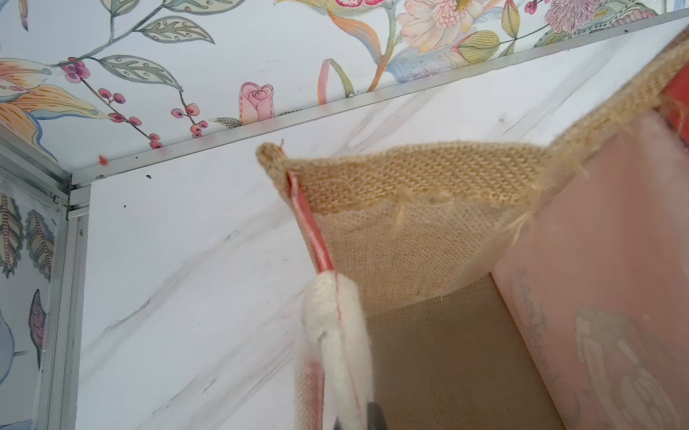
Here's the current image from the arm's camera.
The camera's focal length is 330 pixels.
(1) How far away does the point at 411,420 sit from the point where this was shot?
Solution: 27 cm.
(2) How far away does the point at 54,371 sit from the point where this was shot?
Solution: 36 cm.
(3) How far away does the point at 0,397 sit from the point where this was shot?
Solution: 33 cm.
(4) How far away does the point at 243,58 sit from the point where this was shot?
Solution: 38 cm.
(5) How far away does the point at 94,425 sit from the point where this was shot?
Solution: 30 cm.
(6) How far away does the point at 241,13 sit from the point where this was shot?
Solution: 35 cm.
